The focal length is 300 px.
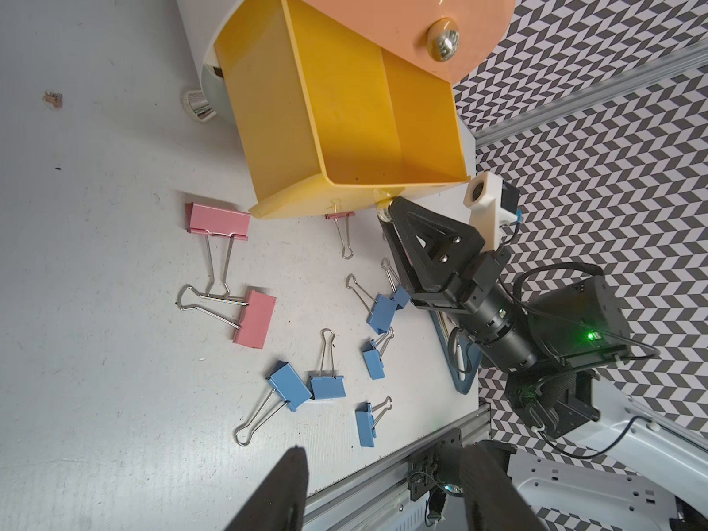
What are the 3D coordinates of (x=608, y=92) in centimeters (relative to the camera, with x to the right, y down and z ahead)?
(60.3, -38.5, 69.3)

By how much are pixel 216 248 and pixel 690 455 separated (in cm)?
50.8

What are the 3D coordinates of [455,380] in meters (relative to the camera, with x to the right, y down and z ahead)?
(0.229, 0.241, 0.638)

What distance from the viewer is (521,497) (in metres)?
0.064

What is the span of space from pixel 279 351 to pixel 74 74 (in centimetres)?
27.0

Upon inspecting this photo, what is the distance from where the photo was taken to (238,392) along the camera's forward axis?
29.6 centimetres

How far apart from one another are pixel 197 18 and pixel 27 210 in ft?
0.530

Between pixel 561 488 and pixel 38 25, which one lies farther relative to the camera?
pixel 561 488

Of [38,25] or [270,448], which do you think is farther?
[270,448]

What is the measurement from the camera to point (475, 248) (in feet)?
0.854

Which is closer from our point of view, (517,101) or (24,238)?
(24,238)

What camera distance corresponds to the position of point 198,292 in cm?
27.9

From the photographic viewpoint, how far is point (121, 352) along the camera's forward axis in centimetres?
23.6

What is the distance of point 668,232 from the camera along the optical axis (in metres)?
0.595

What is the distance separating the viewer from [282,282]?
0.349m

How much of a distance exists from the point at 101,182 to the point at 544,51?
80.2 cm

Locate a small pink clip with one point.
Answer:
(340, 215)

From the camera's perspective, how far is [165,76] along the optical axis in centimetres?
28.4
